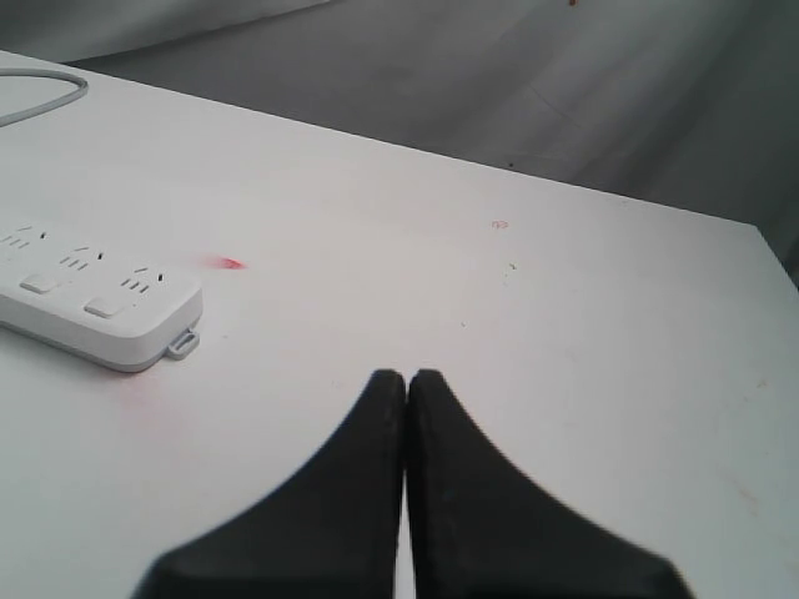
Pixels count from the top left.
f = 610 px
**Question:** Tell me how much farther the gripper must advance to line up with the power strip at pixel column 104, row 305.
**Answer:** About 8.5 inches along the axis.

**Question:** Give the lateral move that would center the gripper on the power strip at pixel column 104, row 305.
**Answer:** It's 6.3 inches left.

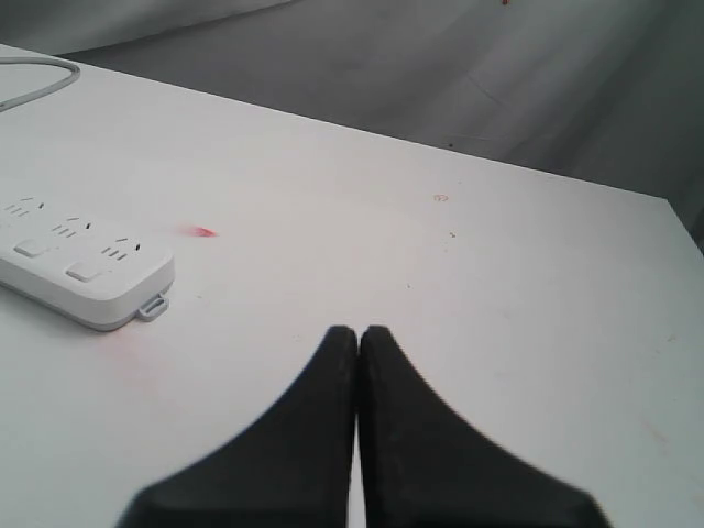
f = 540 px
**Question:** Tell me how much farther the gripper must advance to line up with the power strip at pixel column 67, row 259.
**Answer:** About 8.7 inches along the axis.

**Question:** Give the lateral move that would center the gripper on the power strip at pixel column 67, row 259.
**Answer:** It's 7.0 inches left.

